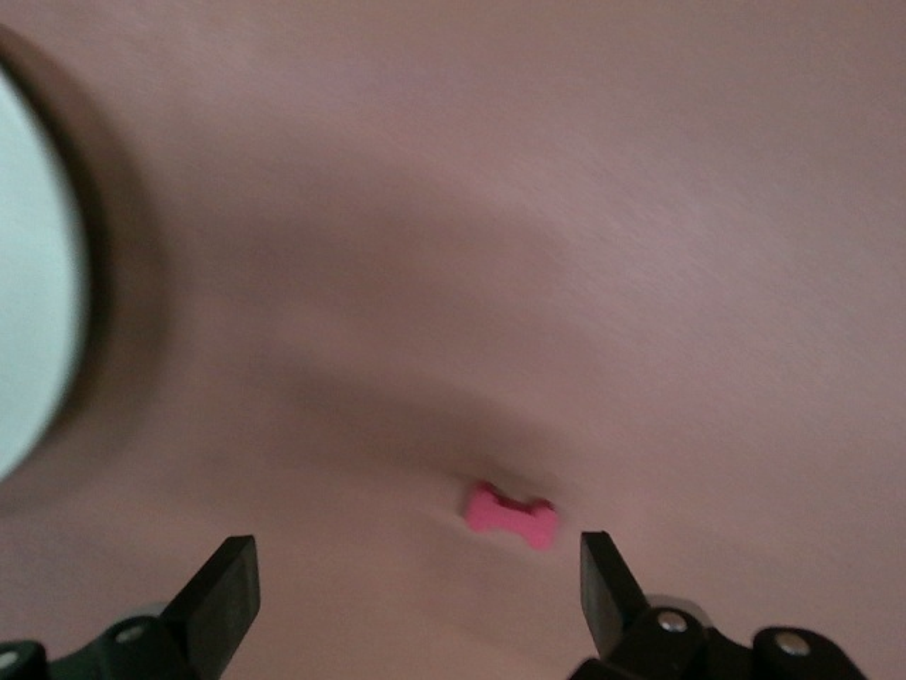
Need the left-right offset of the pink letter wrt the fingertips.
A) right 32 millimeters B) left 32 millimeters
A

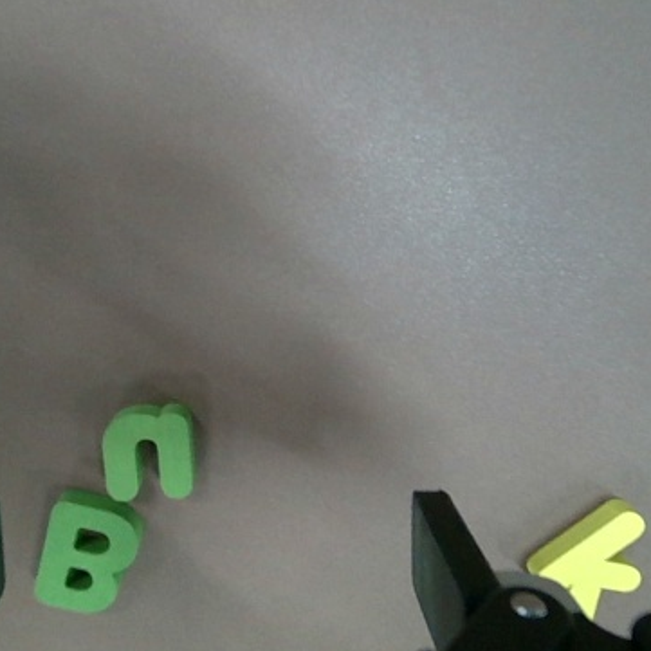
Need the left-right offset of the yellow letter wrt the fingertips.
A) left 101 millimeters B) right 101 millimeters
B

